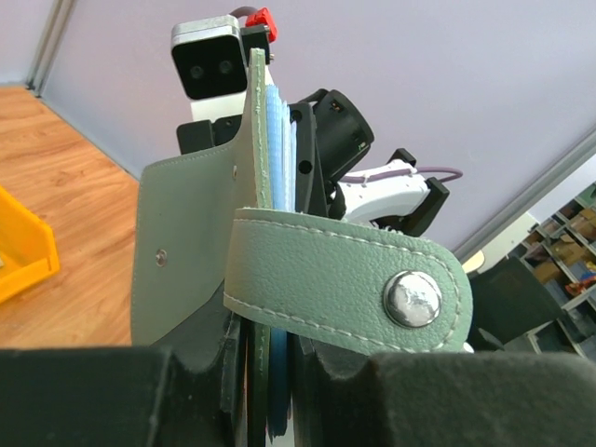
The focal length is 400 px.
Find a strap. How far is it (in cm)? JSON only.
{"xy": [319, 275], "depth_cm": 9.0}
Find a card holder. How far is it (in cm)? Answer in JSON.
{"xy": [188, 242], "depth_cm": 15.5}
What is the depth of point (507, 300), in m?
2.419
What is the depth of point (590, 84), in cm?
69.3
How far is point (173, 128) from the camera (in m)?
0.939
